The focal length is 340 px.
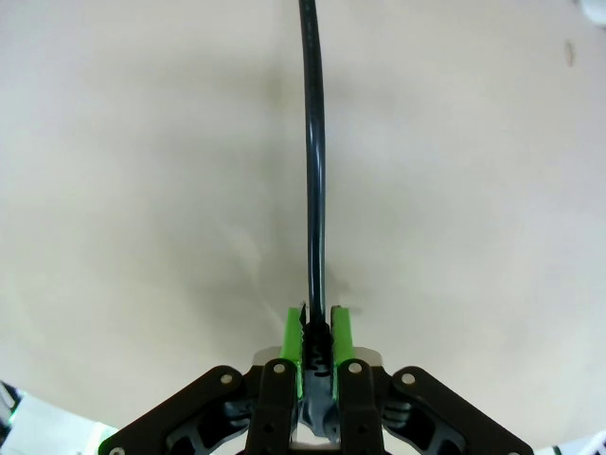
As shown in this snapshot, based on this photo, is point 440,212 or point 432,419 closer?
point 432,419

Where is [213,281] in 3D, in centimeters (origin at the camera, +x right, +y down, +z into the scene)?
(-4.9, 2.4, 18.2)

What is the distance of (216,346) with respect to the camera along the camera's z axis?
0.649 feet

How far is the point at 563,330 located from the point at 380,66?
9.39 inches

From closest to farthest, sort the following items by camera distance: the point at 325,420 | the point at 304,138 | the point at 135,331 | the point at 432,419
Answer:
the point at 432,419 → the point at 325,420 → the point at 304,138 → the point at 135,331

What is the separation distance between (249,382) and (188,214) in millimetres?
98

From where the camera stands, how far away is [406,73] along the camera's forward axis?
147 mm

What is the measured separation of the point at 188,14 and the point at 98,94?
0.061 metres

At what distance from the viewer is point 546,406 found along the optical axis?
24.3 cm

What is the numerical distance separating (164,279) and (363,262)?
11.1 centimetres

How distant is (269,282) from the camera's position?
18.4 cm

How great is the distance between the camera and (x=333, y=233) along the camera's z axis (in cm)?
17.5

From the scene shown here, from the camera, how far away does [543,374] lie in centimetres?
22.5

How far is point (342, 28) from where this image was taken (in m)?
0.139

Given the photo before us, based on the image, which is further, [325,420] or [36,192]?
[36,192]

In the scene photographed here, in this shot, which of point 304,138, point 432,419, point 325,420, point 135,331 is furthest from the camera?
point 135,331

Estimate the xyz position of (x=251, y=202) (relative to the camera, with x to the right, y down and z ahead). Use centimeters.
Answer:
(-2.6, -1.7, 16.8)

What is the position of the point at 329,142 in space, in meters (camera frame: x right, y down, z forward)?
(0.012, -0.045, 0.159)

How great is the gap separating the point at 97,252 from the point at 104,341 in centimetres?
6.7

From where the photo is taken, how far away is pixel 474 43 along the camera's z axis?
0.461 feet

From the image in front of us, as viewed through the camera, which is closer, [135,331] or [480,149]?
[480,149]

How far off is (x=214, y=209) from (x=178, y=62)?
0.076 meters

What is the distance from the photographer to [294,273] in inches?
7.17
